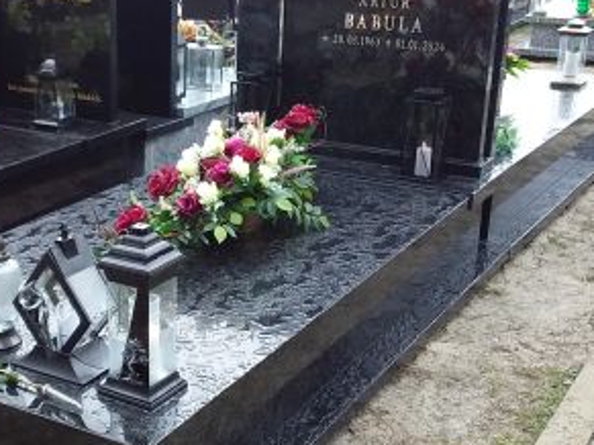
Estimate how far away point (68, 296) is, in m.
2.154
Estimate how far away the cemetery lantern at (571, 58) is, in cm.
467.6
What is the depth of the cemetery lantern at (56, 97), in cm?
395.7
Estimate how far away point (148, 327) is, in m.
2.034
